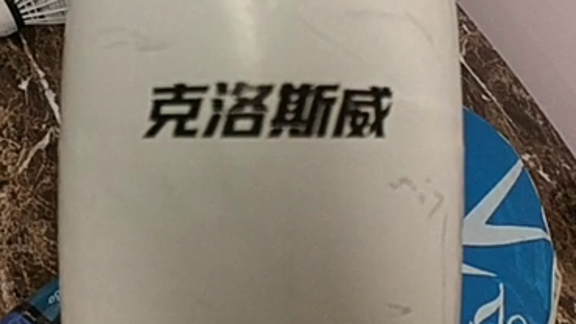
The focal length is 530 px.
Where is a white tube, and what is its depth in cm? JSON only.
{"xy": [262, 270], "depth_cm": 5.5}
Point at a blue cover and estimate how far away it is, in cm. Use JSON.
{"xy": [511, 268], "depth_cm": 36.7}
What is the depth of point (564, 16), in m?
0.56
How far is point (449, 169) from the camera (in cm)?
6.5
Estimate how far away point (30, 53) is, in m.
0.34
